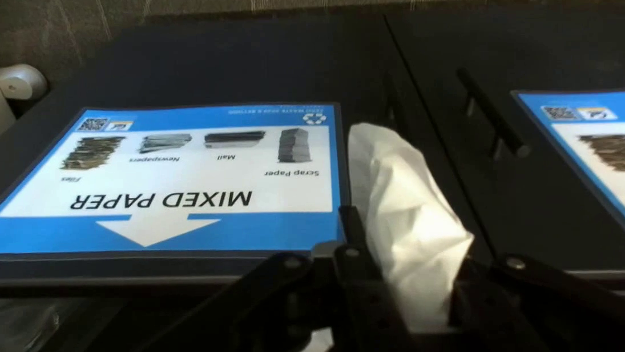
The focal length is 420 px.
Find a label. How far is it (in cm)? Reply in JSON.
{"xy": [150, 182], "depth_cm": 36.7}
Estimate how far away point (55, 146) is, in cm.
42.8
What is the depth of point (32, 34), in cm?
85.2
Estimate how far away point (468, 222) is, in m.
0.31
